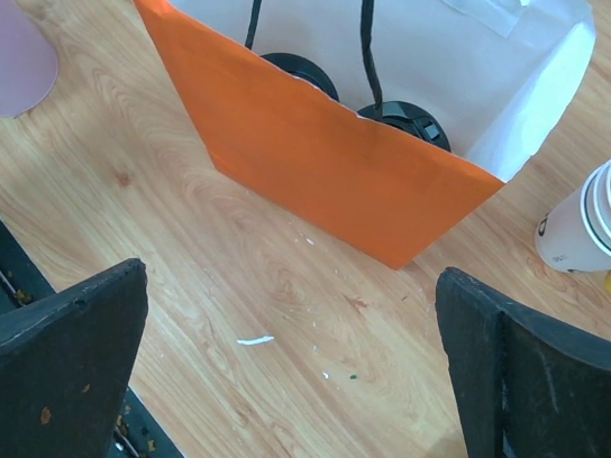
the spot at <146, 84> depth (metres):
0.514
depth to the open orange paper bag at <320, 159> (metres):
0.292
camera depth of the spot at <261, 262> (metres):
0.468
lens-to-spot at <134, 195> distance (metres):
0.483
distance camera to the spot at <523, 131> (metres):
0.226
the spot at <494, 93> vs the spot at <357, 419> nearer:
spot at <494, 93>
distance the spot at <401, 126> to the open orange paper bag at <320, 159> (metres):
0.095
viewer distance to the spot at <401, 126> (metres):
0.356
